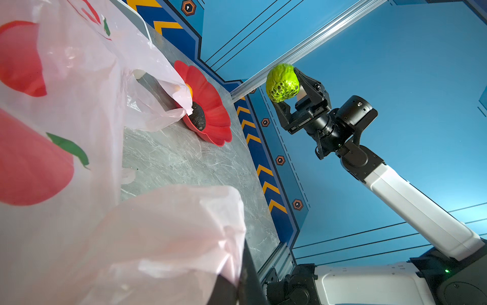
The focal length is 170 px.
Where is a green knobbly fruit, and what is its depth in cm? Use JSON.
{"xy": [281, 82], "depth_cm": 33.6}
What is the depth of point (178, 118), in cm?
35.5
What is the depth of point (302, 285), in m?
0.383
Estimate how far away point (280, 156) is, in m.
0.816
